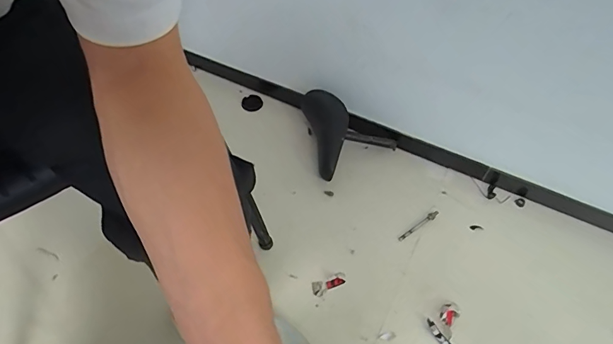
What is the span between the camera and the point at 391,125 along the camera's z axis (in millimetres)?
952

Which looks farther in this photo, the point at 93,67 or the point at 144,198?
the point at 93,67

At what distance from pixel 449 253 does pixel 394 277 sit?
0.439 feet

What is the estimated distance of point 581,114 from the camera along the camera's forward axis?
0.646 m

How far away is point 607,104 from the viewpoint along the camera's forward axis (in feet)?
1.967

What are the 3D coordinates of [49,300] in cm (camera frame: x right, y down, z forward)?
(-48.4, 24.3, 77.9)

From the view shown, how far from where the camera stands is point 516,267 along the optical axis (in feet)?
2.762

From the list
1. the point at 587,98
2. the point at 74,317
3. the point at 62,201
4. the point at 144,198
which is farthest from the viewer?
the point at 62,201

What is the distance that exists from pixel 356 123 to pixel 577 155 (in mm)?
458

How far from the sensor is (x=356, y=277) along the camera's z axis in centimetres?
80.7

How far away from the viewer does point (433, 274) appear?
81.9 cm

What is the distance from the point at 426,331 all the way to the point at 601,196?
0.449 meters

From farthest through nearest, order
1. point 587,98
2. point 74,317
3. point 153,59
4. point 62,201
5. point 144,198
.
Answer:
point 62,201 → point 74,317 → point 587,98 → point 153,59 → point 144,198

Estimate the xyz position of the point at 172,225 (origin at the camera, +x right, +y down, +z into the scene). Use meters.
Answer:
(-0.076, 0.030, 0.235)

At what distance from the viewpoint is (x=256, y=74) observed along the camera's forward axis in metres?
1.090

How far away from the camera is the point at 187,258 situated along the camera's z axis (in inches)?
8.91

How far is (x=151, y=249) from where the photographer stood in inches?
9.56

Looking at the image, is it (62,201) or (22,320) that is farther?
(62,201)

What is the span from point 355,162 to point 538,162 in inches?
14.91

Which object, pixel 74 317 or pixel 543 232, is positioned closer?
pixel 74 317

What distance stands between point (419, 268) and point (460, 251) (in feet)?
0.321

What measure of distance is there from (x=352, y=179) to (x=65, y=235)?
0.616m

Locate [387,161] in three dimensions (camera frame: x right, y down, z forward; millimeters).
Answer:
(194, -25, 988)
